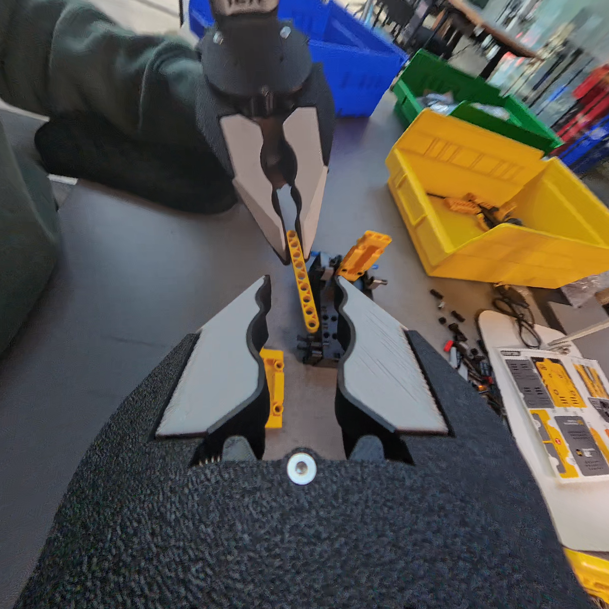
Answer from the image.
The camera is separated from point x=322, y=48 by 333 mm.
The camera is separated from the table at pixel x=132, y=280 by 204 mm.
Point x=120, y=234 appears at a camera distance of 220 mm.
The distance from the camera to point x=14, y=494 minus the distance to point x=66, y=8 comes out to -72 mm.
